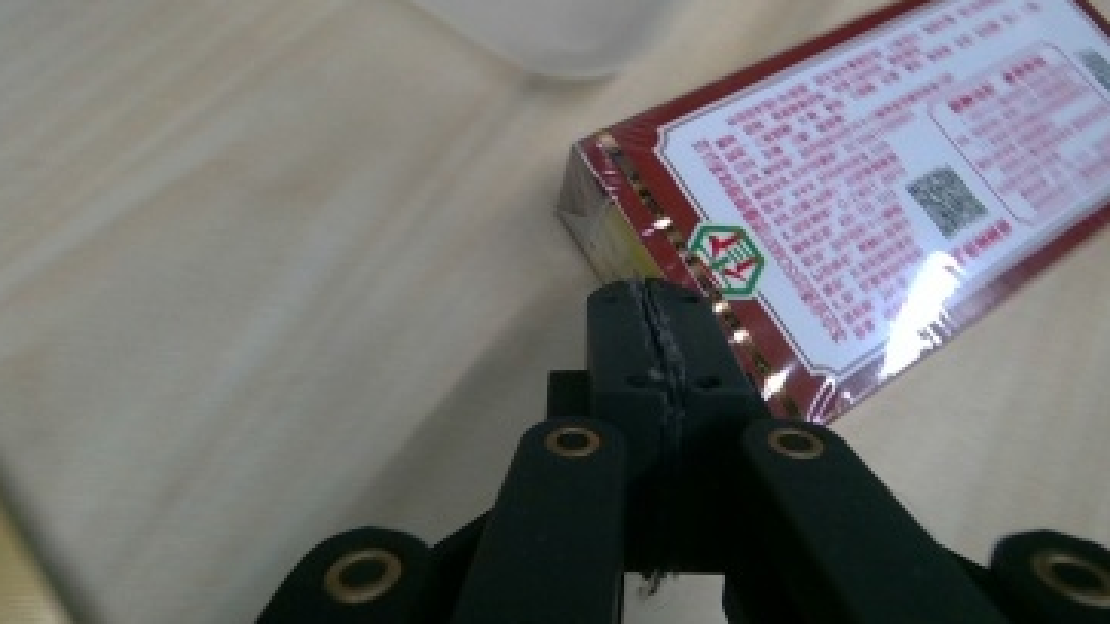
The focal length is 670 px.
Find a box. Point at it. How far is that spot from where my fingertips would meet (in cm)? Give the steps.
Where the fingertips would meet: at (640, 338), depth: about 11.4 cm
Box: at (857, 188), depth: about 13.0 cm
Ahead = object depth - fingertip depth = 13.0 - 11.4 = 1.6 cm
Right of the fingertips: about 4.4 cm
Down from the fingertips: about -2.8 cm
Straight-line distance = sqrt(ahead^2 + right^2 + down^2) = sqrt(1.6^2 + 4.4^2 + (-2.8)^2) = 5.5 cm
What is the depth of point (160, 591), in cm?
10.1
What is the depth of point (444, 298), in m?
0.122
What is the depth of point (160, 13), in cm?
13.2
